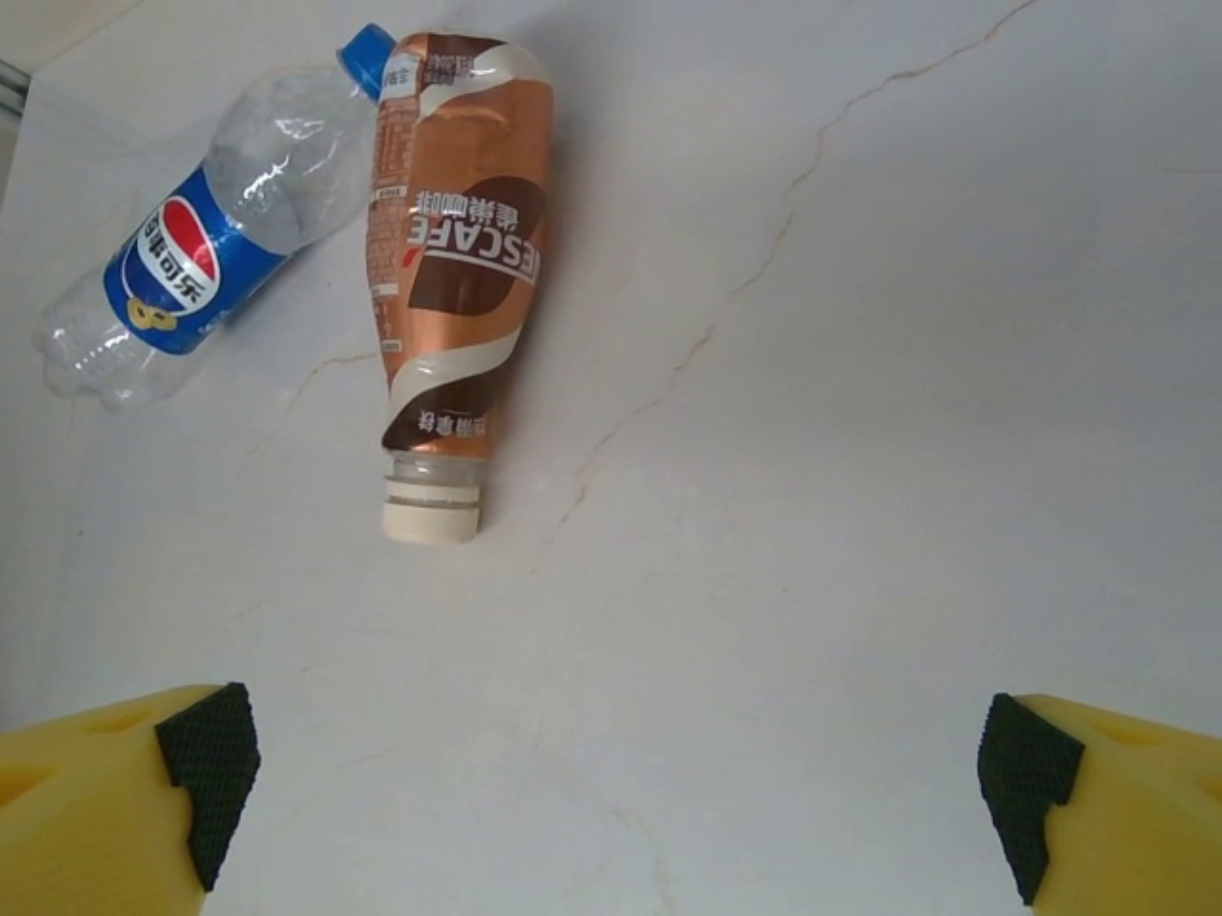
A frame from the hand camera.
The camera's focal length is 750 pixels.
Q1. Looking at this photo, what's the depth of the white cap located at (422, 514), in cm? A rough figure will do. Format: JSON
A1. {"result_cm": 24}

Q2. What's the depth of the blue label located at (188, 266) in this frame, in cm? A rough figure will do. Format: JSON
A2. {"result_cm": 32}

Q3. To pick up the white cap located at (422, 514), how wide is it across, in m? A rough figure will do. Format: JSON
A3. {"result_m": 0.02}

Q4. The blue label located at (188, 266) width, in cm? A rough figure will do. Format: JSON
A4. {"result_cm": 5}

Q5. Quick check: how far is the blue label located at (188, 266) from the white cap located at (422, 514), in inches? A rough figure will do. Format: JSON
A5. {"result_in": 7}

